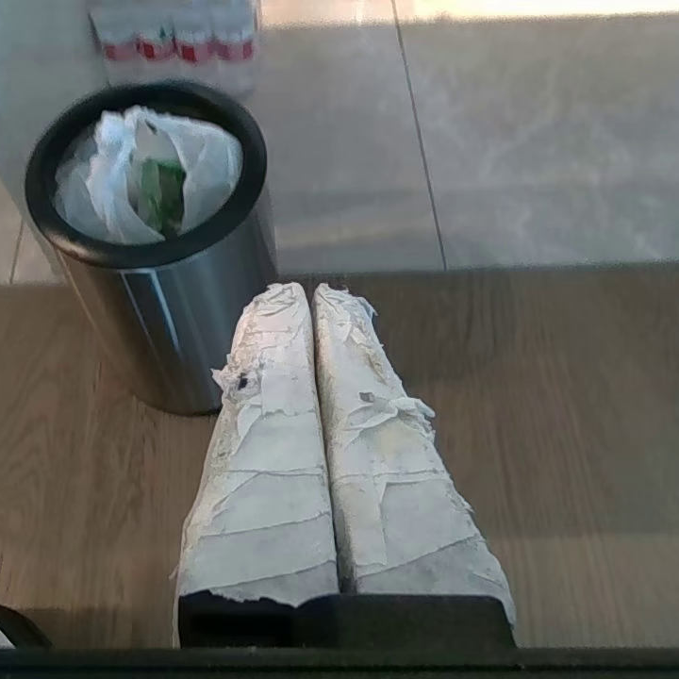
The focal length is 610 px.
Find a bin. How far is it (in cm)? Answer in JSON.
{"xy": [166, 290], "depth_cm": 51.9}
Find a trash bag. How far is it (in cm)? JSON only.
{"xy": [145, 180], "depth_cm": 54.1}
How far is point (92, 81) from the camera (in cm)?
92.5
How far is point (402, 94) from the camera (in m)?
1.021
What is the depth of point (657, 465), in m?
0.725
